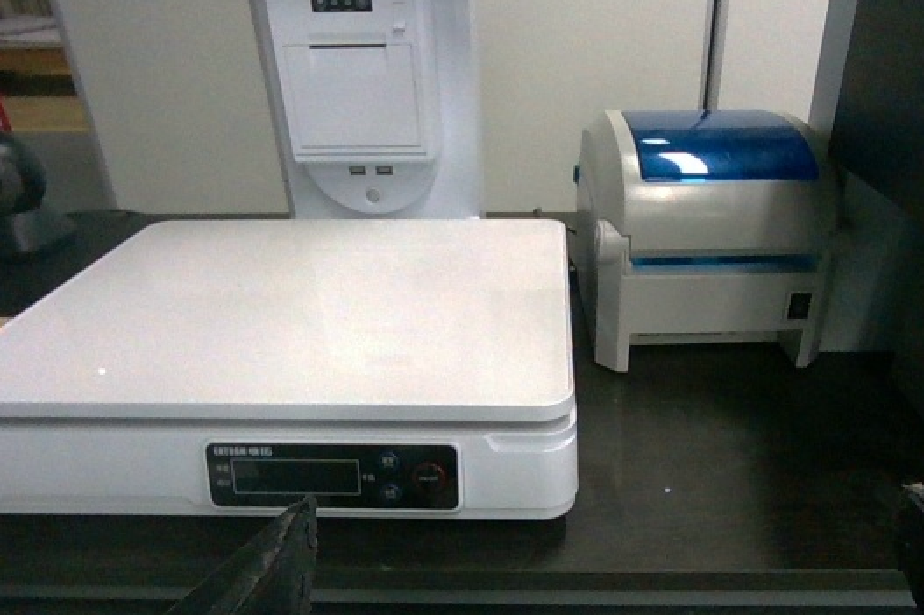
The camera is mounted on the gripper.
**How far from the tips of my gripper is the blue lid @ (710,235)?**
421 millimetres.

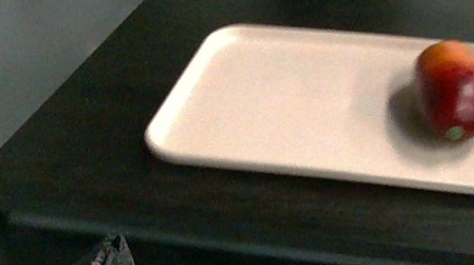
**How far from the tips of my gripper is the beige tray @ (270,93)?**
420 millimetres.

